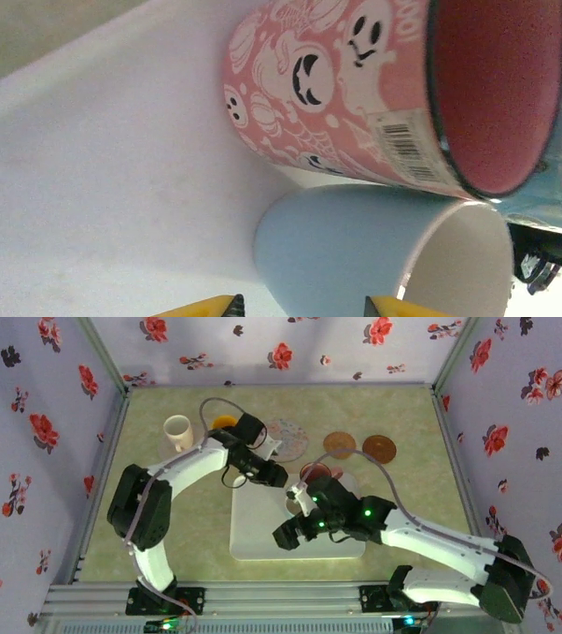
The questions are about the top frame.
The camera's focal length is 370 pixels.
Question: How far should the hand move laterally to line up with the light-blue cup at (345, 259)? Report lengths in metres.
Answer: right: 0.015

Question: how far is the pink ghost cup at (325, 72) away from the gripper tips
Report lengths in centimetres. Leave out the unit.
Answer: 6.3

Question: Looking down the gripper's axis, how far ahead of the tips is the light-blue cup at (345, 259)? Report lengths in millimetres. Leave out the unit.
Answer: 33

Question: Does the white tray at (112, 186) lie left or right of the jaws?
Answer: left

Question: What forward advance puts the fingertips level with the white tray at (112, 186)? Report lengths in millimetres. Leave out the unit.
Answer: 63

